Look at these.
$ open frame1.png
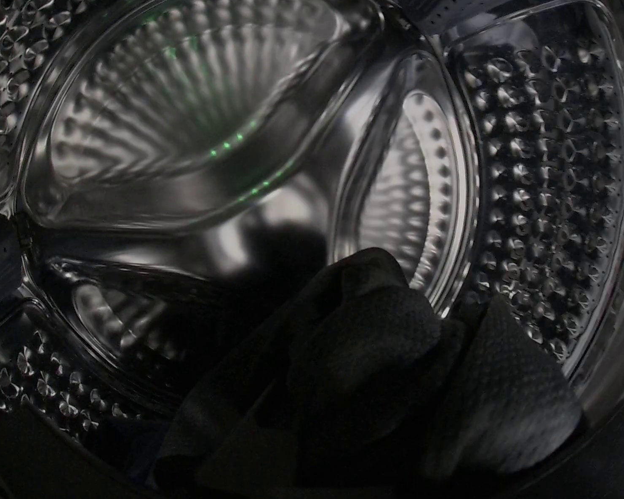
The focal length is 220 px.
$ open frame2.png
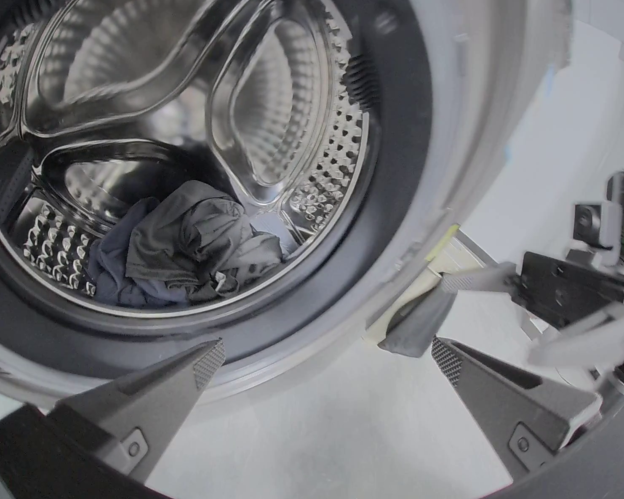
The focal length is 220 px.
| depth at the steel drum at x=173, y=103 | 222 mm. |
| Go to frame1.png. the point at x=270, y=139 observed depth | 134 mm. |
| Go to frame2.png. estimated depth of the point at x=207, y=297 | 259 mm. |
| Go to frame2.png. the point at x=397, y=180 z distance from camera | 145 mm. |
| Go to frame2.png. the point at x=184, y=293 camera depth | 253 mm. |
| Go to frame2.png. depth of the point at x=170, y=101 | 218 mm. |
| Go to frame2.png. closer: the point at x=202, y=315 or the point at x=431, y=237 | The point at x=431, y=237. |
